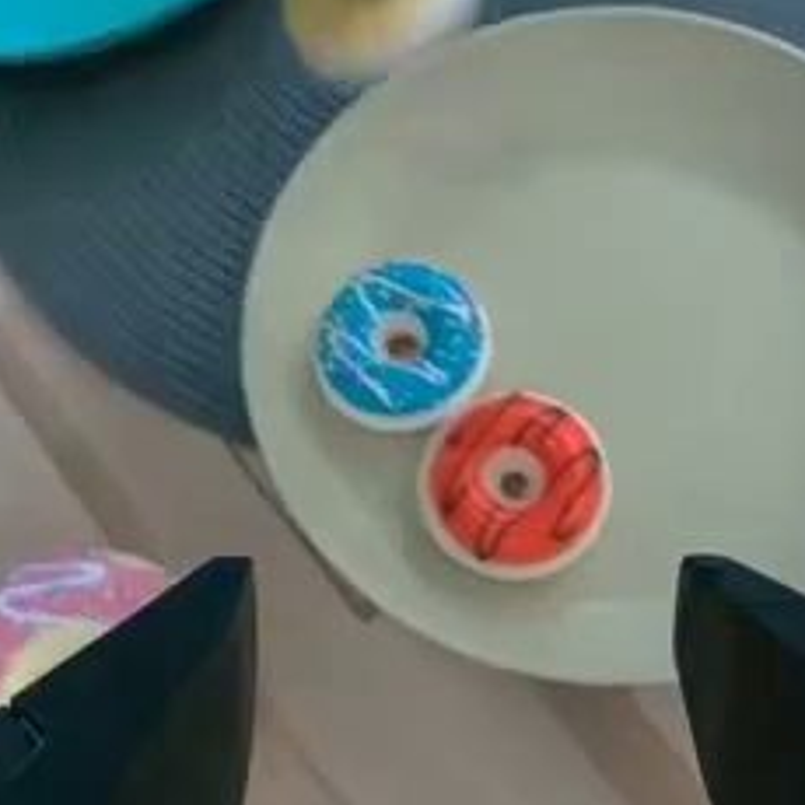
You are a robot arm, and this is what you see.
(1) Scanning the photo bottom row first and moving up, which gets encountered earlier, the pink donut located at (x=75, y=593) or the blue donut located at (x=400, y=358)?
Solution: the pink donut
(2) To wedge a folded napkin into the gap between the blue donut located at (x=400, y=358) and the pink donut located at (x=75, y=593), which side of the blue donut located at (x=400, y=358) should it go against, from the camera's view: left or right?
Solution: left
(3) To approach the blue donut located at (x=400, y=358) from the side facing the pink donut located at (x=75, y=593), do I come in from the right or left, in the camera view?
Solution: left
